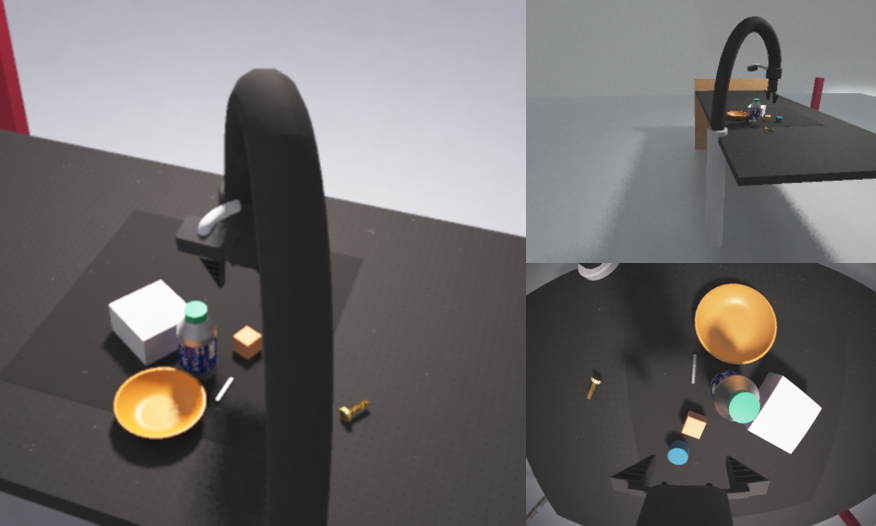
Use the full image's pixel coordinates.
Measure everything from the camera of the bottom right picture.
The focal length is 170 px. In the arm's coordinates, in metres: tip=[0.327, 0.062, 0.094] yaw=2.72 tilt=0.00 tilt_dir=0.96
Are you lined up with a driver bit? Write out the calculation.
Driver bit: pixel (693, 368)
Spot straight below the gripper: (693, 431)
Gap right in the picture ≈ 0.001 m
Gap up in the picture ≈ 0.088 m
Picture right, in the arm's axes = (cos(yaw), sin(yaw)) = (cos(2.72), sin(2.72)) = (-0.912, 0.409)
Picture up, in the arm's axes = (-sin(yaw), cos(yaw)) = (-0.409, -0.912)
Move = gap right · picture right + gap up · picture up = 0.001 · (-0.912, 0.409) + 0.088 · (-0.409, -0.912) = (-0.037, -0.080) m
New position = tip + move = (0.327, 0.062) + (-0.037, -0.080) = (0.290, -0.018) m
Length of the move = √((-0.037)² + (-0.080)²) = 0.088 m
Lined up (within 0.02 m)? 0.088 ≥ 0.02, so no
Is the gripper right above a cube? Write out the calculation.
Cube: pixel (694, 424)
Spot straight below the gripper: (693, 431)
Gap right in the picture ≈ 0.002 m
Gap up in the picture ≈ 0.010 m
Picture right, in the arm's axes = (cos(yaw), sin(yaw)) = (cos(2.72), sin(2.72)) = (-0.912, 0.409)
Picture up, in the arm's axes = (-sin(yaw), cos(yaw)) = (-0.409, -0.912)
Move = gap right · picture right + gap up · picture up = 0.002 · (-0.912, 0.409) + 0.010 · (-0.409, -0.912) = (-0.006, -0.008) m
New position = tip + move = (0.327, 0.062) + (-0.006, -0.008) = (0.321, 0.054) m
Length of the move = √((-0.006)² + (-0.008)²) = 0.010 m
Lined up (within 0.02 m)? 0.010 < 0.02, so yes
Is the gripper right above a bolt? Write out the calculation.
Bolt: pixel (596, 381)
Spot straight below the gripper: (693, 431)
Gap right in the picture ≈ -0.158 m
Gap up in the picture ≈ 0.074 m
Picture right, in the arm's axes = (cos(yaw), sin(yaw)) = (cos(2.72), sin(2.72)) = (-0.912, 0.409)
Picture up, in the arm's axes = (-sin(yaw), cos(yaw)) = (-0.409, -0.912)
Move = gap right · picture right + gap up · picture up = -0.158 · (-0.912, 0.409) + 0.074 · (-0.409, -0.912) = (0.114, -0.132) m
New position = tip + move = (0.327, 0.062) + (0.114, -0.132) = (0.441, -0.070) m
Length of the move = √(0.114² + (-0.132)²) = 0.174 m
Lined up (within 0.02 m)? 0.174 ≥ 0.02, so no
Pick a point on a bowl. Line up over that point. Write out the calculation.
Bowl: pixel (736, 324)
Spot straight below the gripper: (693, 431)
Gap right in the picture ≈ 0.063 m
Gap up in the picture ≈ 0.156 m
Picture right, in the arm's axes = (cos(yaw), sin(yaw)) = (cos(2.72), sin(2.72)) = (-0.912, 0.409)
Picture up, in the arm's axes = (-sin(yaw), cos(yaw)) = (-0.409, -0.912)
Move = gap right · picture right + gap up · picture up = 0.063 · (-0.912, 0.409) + 0.156 · (-0.409, -0.912) = (-0.121, -0.117) m
New position = tip + move = (0.327, 0.062) + (-0.121, -0.117) = (0.206, -0.055) m
Length of the move = √((-0.121)² + (-0.117)²) = 0.168 m
Lined up before the move (within 0.02 m)? 0.168 ≥ 0.02, so no
